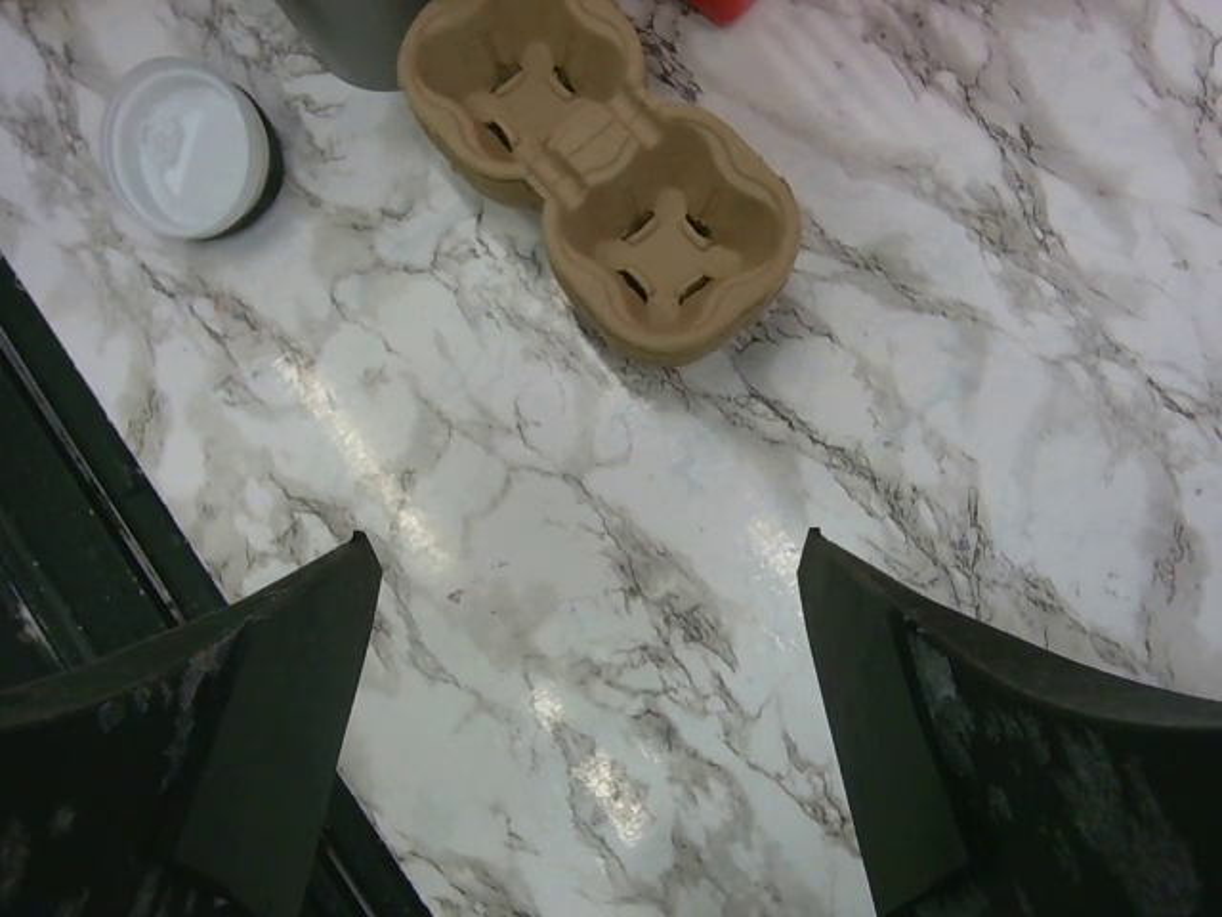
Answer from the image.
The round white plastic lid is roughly 9.7 cm across.
